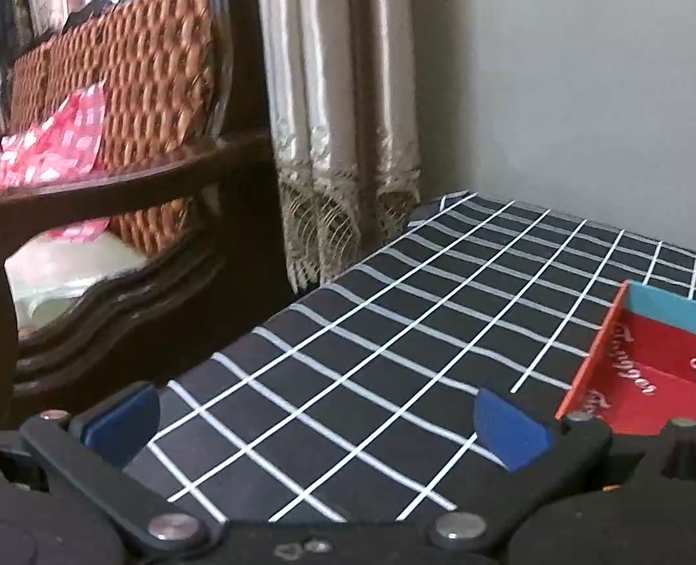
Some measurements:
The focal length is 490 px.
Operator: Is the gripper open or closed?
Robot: The gripper is open, with its fingers spread apart.
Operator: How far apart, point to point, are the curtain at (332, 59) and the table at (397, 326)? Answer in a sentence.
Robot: It's about 322 mm.
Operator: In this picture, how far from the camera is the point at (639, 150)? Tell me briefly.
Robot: About 447 mm from the camera.
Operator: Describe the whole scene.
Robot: A robot gripper is held over a surface covered in black cloth with a white grid pattern, with a red tray-like box on the right. On the left is a dark wooden seat with a woven back and a pink checked fabric on it. A shiny beige curtain hangs beside a plain grey wall in the background.
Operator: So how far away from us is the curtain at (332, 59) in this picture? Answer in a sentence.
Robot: That's 499 mm.
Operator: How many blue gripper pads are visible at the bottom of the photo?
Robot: There are two blue gripper pads.
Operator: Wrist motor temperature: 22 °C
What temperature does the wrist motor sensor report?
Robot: The wrist motor sensor reports 22 °C.
